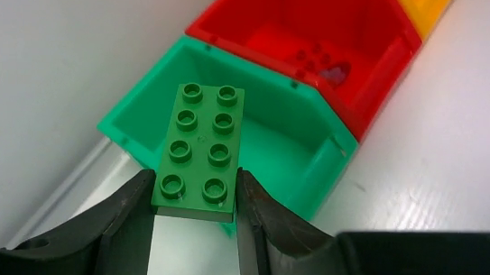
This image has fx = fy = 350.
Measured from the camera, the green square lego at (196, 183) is 13.4 centimetres away.
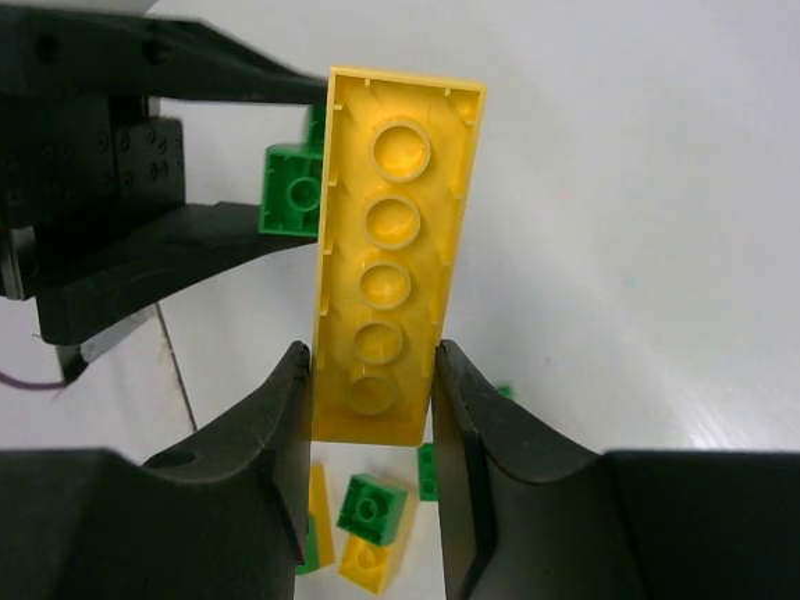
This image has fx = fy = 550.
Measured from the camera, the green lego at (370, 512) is 32.1 centimetres away.
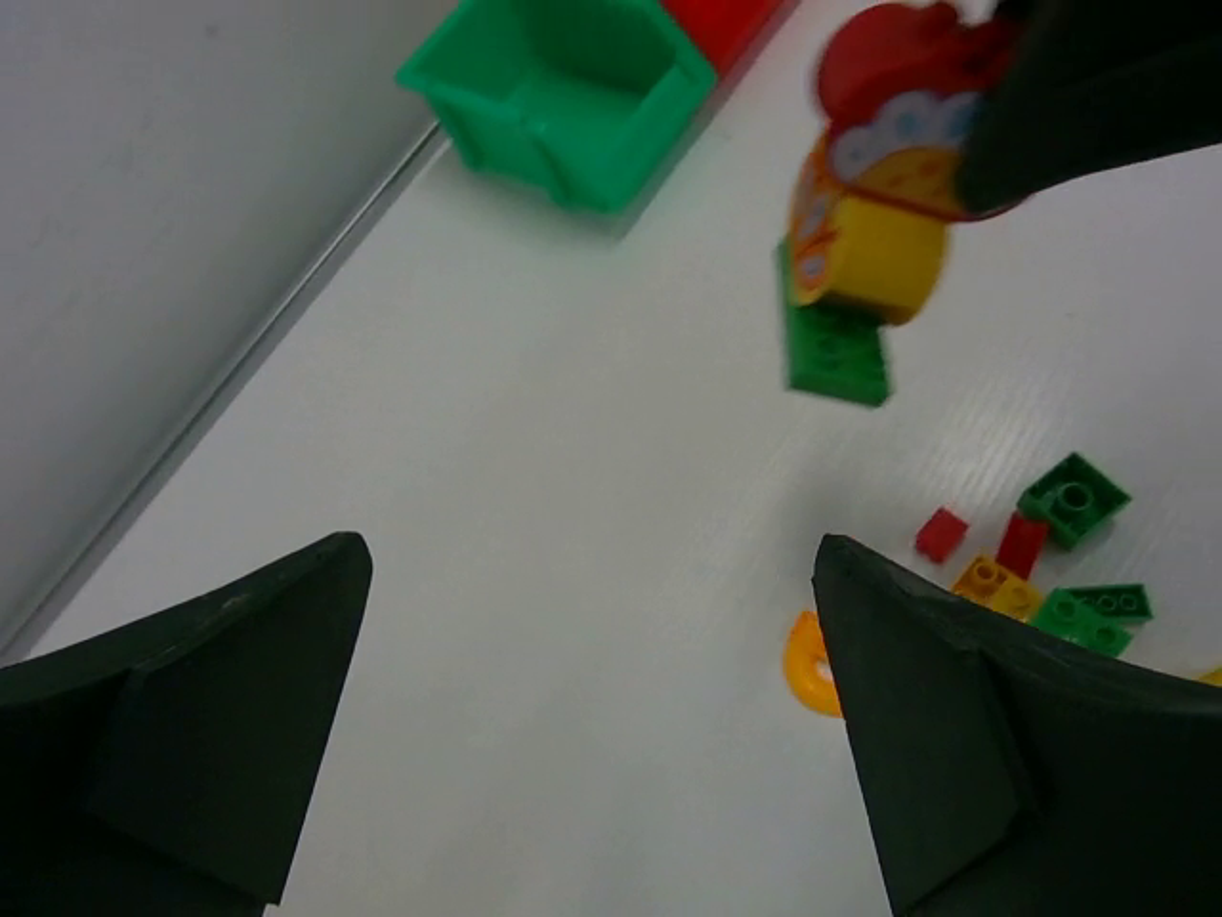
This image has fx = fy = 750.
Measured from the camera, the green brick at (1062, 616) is 29.4 centimetres away.
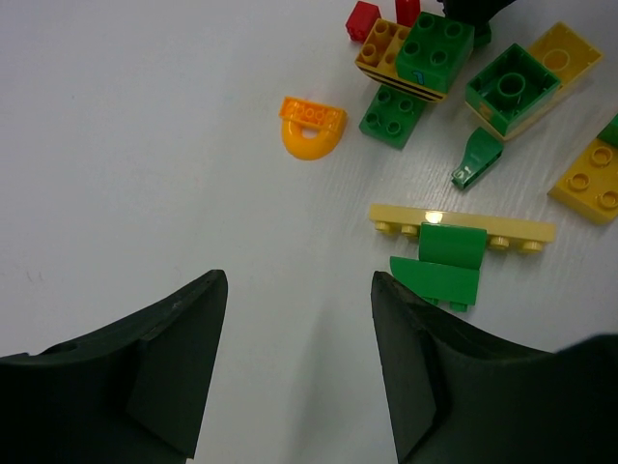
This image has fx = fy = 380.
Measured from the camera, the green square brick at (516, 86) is 19.6 centimetres away.
